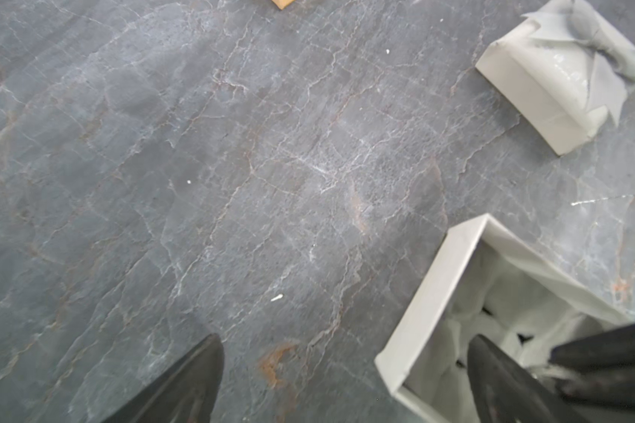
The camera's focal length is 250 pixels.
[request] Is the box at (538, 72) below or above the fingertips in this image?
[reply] In the image, the box at (538, 72) is above the fingertips.
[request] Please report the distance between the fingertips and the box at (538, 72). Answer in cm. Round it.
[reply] The straight-line distance between the gripper tips and the box at (538, 72) is 16 cm.
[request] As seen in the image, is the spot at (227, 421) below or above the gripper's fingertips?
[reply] The spot at (227, 421) appears below the gripper's fingertips in the image.
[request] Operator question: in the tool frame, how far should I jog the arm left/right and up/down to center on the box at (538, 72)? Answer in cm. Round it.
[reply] To center the box at (538, 72) on the tool axis, the gripper moves 11 cm right and 8 cm up.
